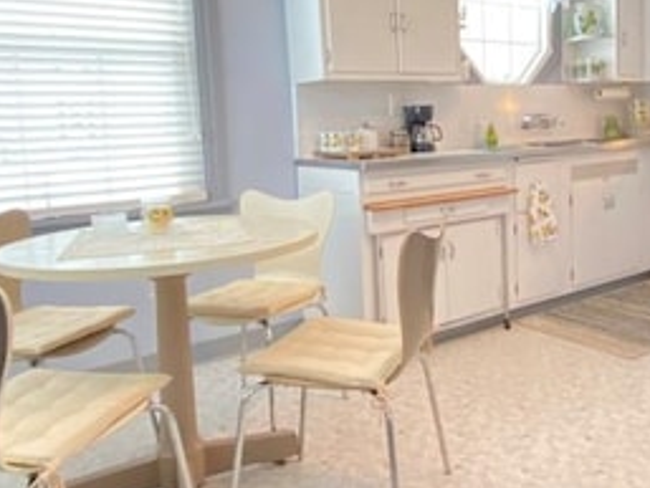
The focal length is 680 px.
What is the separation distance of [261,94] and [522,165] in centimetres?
141

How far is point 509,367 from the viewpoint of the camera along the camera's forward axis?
296 centimetres

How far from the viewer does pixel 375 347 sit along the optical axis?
1897 millimetres

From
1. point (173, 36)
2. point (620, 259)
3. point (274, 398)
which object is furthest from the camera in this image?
point (620, 259)

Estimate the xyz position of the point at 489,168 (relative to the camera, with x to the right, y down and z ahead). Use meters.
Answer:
(0.87, -0.40, 3.43)

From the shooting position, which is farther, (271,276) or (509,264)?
(509,264)

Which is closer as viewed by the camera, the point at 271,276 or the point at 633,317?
the point at 271,276

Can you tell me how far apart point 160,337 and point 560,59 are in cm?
350

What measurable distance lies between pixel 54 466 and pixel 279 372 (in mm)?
531

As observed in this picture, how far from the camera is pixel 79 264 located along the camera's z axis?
5.48ft

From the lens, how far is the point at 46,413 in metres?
1.66

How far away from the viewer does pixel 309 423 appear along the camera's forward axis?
2608mm

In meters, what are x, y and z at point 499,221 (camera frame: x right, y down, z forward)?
(0.92, -0.13, 3.45)

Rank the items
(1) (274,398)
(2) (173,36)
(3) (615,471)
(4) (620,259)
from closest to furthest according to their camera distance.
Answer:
1. (3) (615,471)
2. (1) (274,398)
3. (2) (173,36)
4. (4) (620,259)

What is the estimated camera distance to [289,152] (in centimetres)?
348

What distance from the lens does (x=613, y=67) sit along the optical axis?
4.18 metres

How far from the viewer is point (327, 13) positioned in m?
3.15

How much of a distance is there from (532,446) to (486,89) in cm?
249

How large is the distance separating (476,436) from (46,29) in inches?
91.7

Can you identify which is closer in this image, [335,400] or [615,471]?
[615,471]

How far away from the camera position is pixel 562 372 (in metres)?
2.85

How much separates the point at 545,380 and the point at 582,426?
0.44m

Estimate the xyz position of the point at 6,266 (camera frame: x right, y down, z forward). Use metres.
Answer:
(-0.73, 0.04, 1.76)
